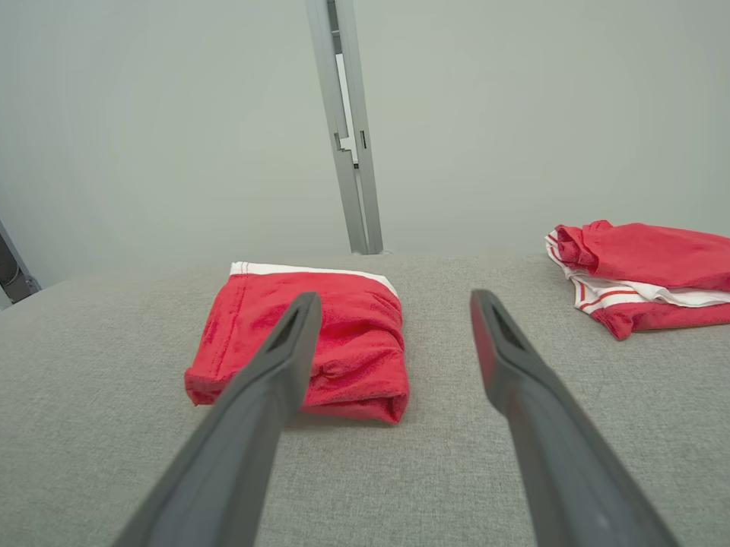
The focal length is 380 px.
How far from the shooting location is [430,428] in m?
0.251

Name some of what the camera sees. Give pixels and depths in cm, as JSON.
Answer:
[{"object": "garment", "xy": [354, 339], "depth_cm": 28.5}]

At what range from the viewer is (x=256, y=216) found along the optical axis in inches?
35.19

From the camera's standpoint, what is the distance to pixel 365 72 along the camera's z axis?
70.5cm

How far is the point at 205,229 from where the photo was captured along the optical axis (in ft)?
3.077

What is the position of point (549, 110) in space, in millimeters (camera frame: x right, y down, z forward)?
(339, -300, 669)

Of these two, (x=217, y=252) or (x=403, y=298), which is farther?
(x=217, y=252)

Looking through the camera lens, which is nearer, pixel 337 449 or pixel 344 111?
pixel 337 449

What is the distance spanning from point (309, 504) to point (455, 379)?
0.131 meters

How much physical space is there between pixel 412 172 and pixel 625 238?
18.69 inches

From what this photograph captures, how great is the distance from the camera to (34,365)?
39.4 centimetres

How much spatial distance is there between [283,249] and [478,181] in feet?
1.544

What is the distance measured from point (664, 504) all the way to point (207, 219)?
3.108 ft

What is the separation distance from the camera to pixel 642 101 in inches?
24.81

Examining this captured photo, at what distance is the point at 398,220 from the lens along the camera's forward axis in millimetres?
830

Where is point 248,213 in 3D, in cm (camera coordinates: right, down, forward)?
(-27.3, -14.2, 89.4)

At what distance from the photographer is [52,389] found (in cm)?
35.1

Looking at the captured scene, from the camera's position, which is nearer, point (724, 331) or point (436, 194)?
point (724, 331)
